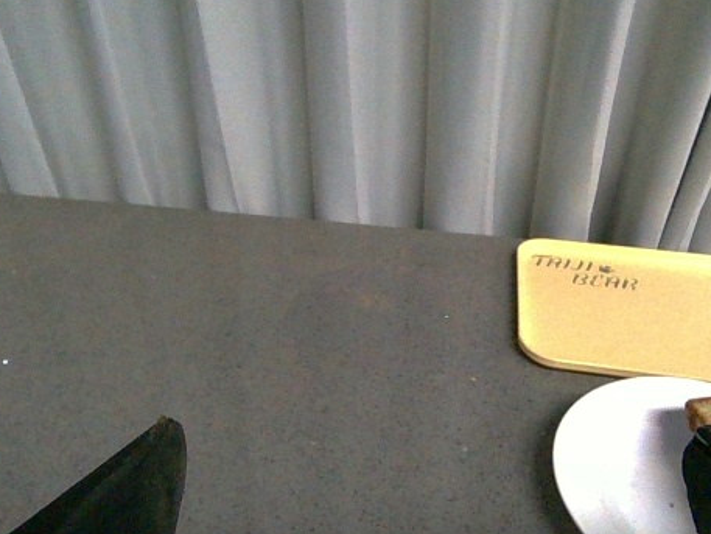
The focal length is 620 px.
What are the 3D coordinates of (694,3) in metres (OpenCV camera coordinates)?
(0.304, -0.235, 0.560)

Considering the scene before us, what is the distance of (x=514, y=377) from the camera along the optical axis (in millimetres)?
494

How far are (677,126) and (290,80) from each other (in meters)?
0.401

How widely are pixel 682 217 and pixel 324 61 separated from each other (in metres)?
0.416

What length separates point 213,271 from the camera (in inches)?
25.76

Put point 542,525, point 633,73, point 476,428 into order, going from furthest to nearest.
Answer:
1. point 633,73
2. point 476,428
3. point 542,525

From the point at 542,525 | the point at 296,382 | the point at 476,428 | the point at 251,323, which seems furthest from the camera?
the point at 251,323

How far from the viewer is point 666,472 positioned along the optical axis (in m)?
0.398

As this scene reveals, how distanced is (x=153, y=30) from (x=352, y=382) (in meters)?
0.457

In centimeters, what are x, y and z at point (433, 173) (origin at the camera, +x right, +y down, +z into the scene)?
(8.8, -10.4, 70.4)

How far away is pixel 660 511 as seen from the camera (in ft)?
1.214

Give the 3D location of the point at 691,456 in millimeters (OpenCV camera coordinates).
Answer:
(54, 30, 95)

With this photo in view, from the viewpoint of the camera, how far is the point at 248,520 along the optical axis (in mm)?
369

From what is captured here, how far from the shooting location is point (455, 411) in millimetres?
458

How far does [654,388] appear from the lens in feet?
1.439

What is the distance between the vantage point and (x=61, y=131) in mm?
775

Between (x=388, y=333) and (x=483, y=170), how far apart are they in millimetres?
242

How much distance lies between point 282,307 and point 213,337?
0.241 feet

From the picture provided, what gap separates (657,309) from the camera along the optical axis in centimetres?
57.9

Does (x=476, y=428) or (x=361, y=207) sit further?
(x=361, y=207)

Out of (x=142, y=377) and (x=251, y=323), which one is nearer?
(x=142, y=377)

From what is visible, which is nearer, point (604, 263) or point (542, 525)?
point (542, 525)

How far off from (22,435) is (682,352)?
525 mm
